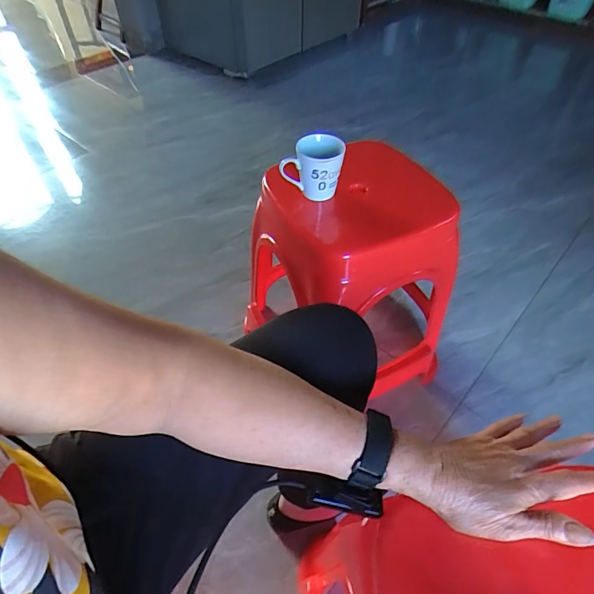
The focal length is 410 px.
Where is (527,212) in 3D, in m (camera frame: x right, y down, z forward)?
(0.750, -0.275, 1.340)

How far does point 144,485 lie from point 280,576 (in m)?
0.455

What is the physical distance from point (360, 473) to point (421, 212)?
0.421 meters

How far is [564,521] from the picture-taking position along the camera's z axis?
334mm

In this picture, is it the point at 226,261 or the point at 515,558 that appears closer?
the point at 515,558

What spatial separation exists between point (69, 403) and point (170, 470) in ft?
0.603

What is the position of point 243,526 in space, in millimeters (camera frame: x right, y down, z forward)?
(-98, 423, 759)

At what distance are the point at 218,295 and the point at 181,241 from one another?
236 millimetres

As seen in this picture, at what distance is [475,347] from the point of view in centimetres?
102.0

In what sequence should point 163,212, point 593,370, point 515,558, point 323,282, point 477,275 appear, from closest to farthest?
point 515,558
point 323,282
point 593,370
point 477,275
point 163,212

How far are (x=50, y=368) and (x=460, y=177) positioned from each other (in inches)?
57.01

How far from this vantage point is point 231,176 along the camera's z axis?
1.478 m

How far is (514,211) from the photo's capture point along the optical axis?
134.7 centimetres

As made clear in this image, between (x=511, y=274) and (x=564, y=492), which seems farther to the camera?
(x=511, y=274)

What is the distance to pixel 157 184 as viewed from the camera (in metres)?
1.409

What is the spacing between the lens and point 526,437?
0.403 m

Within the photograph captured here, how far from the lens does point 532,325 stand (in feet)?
3.474

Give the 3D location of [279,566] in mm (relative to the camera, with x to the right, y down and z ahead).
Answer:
(-32, 476, 726)

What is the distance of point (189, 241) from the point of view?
4.235 feet

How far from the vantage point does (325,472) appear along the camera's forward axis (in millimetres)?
357

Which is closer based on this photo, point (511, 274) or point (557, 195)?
point (511, 274)

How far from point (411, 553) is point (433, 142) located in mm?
1477

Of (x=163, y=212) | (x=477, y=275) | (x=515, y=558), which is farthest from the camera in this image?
(x=163, y=212)
